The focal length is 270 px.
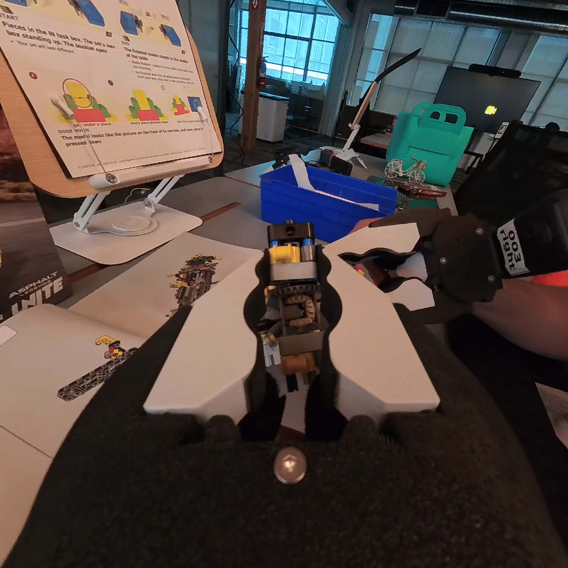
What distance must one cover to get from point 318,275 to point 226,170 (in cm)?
352.6

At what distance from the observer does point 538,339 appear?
336mm

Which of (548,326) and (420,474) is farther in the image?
(548,326)

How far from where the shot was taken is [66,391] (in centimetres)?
25.6

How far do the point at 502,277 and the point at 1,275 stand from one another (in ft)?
1.521

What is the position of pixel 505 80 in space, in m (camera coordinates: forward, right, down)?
(4.545, 3.962, -3.658)

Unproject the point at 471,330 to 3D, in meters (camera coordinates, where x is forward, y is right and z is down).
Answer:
(0.389, 0.274, 0.066)

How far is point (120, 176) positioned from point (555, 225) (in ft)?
1.411

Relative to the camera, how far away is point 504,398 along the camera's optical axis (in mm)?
300

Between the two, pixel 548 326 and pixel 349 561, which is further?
pixel 548 326

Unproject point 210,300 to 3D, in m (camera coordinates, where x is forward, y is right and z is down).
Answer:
(0.097, -0.025, 0.005)

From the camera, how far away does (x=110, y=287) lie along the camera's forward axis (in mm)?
383

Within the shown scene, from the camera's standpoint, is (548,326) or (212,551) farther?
(548,326)

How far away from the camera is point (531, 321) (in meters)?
0.328

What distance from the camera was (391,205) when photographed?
674 mm

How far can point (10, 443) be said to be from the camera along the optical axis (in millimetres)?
225

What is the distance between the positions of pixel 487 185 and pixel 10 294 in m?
1.578

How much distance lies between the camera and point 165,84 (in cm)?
42.6

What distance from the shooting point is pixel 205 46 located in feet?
15.083

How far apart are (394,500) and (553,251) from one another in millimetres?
182

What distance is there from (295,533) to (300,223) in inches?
4.52
